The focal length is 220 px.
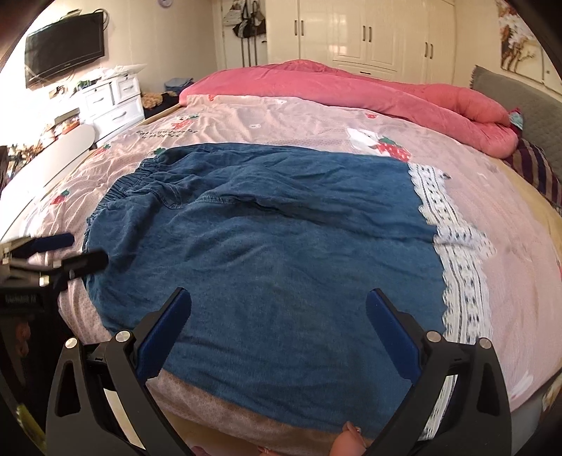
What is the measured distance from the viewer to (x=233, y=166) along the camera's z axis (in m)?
0.33

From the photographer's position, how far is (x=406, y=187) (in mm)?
278

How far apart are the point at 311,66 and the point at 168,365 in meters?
1.71

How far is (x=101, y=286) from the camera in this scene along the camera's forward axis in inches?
5.92

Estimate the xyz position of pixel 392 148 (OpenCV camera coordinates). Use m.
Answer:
(0.241, -0.174, 0.386)

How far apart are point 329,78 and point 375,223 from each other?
67.2 cm

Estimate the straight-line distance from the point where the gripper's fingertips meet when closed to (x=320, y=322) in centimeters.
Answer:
4.7

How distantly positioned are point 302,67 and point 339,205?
139.6cm

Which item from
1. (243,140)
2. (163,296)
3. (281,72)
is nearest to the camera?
(163,296)

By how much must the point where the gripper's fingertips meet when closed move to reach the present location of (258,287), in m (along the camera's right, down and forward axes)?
(-0.018, 0.010, 0.043)

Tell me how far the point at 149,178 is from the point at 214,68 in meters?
3.43

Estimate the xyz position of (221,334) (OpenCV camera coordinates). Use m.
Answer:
(-0.044, 0.079, 0.148)

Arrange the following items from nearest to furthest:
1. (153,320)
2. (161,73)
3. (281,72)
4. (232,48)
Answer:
(153,320), (281,72), (161,73), (232,48)

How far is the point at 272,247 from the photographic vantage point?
0.631 feet

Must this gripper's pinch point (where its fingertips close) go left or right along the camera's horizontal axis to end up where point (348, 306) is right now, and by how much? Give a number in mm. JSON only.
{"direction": "right", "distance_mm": 54}

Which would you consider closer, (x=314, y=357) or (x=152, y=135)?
(x=314, y=357)

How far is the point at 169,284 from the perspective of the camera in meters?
0.17

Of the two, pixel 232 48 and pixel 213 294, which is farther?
pixel 232 48

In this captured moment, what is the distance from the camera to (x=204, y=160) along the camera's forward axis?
33.0 centimetres

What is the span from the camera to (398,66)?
66.70 inches

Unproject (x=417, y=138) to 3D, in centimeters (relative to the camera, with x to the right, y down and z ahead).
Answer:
(36.6, -24.5, 44.5)

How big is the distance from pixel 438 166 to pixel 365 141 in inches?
6.71

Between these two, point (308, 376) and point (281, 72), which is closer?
point (308, 376)

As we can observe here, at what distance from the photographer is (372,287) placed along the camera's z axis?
0.543 ft

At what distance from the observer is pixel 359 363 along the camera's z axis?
12.7 centimetres

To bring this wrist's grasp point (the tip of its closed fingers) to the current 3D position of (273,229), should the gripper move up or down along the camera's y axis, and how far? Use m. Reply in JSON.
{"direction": "up", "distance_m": 0.038}

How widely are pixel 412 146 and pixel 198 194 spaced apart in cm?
46.8
